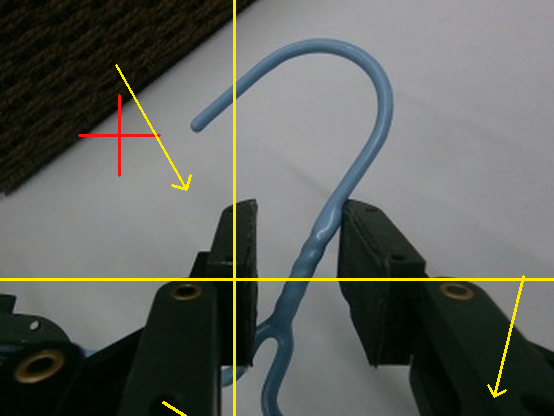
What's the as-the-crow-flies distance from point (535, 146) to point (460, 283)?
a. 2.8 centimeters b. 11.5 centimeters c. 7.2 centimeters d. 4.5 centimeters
b. 11.5 centimeters
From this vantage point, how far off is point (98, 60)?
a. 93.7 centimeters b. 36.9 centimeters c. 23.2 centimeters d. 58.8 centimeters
c. 23.2 centimeters
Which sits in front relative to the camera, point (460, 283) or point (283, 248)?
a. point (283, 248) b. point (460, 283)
b. point (460, 283)
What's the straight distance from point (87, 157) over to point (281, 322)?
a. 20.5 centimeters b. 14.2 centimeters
a. 20.5 centimeters
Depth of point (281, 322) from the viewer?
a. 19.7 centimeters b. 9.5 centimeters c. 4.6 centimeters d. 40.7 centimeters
b. 9.5 centimeters
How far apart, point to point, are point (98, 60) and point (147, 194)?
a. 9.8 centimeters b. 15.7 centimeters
a. 9.8 centimeters
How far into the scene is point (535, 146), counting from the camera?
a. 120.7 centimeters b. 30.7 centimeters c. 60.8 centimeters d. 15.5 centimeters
d. 15.5 centimeters
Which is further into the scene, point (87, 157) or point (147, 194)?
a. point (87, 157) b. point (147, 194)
a. point (87, 157)
